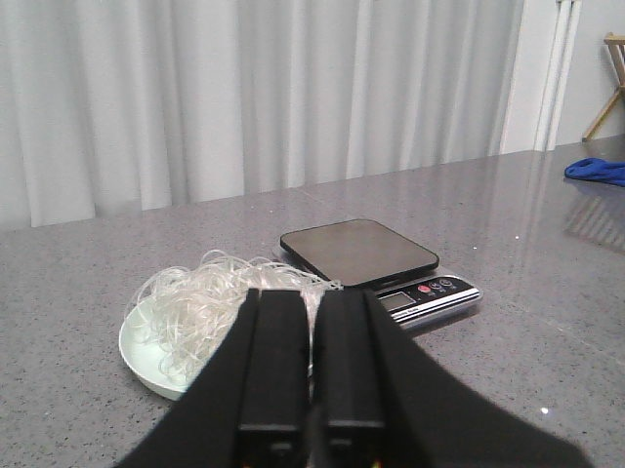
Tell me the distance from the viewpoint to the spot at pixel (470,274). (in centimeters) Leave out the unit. 55.6
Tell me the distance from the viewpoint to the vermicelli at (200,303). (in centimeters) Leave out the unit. 38.6
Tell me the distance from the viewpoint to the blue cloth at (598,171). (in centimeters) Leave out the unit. 94.7
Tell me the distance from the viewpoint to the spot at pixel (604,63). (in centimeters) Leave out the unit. 123.6
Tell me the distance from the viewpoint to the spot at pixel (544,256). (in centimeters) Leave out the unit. 60.7
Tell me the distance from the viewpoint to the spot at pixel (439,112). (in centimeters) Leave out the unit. 103.0
